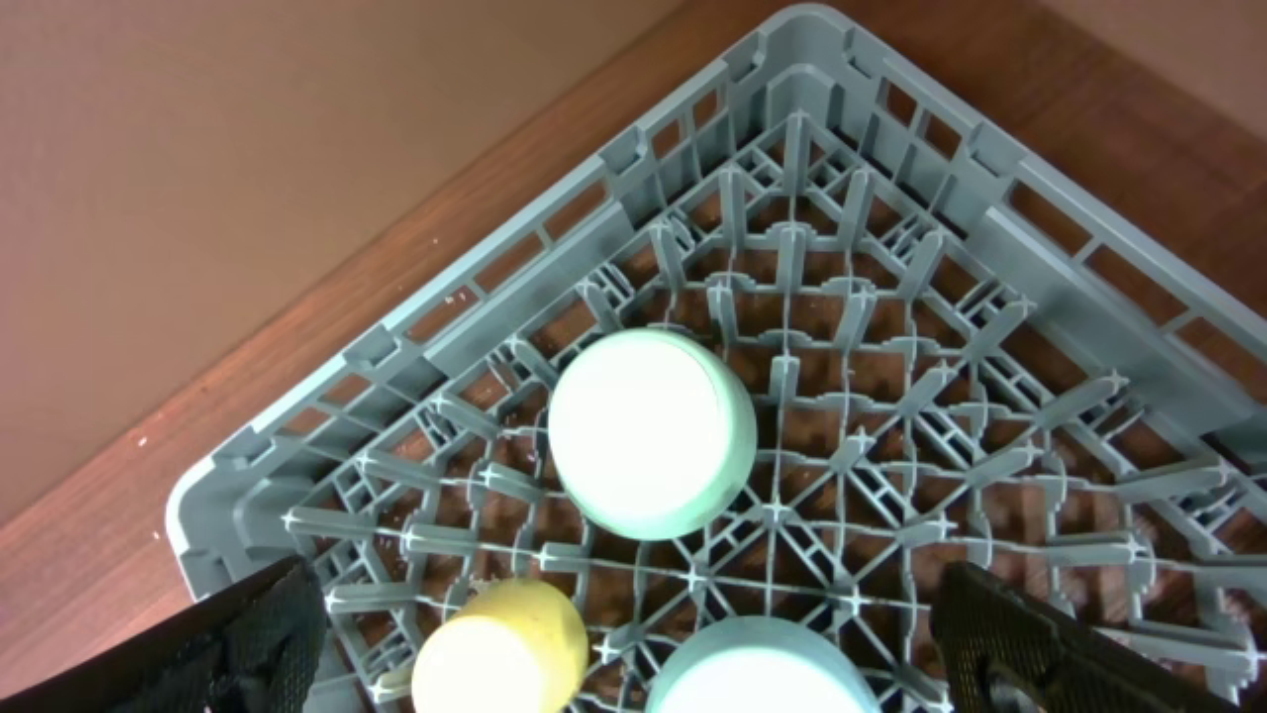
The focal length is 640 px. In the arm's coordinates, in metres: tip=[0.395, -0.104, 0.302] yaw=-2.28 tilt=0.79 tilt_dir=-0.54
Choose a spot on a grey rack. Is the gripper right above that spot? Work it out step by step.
Grey rack: at (806, 234)
Spot straight below the gripper: (718, 591)
Offset right in the image ~ 0.066 m
Offset up in the image ~ 0.215 m
Image right, in the arm's axes = (cos(yaw), sin(yaw)) = (cos(-2.28), sin(-2.28)) = (-0.651, -0.759)
Image up, in the arm's axes = (-sin(yaw), cos(yaw)) = (0.759, -0.651)
Move = offset right * image right + offset up * image up = 0.066 * (-0.651, -0.759) + 0.215 * (0.759, -0.651) = (0.120, -0.190) m
Target = tip + move = (0.395, -0.104) + (0.120, -0.190) = (0.515, -0.294) m
Distance to move = sqrt(0.120**2 + (-0.190)**2) = 0.225 m
Lined up (within 0.02 m)? 0.225 >= 0.02, so no
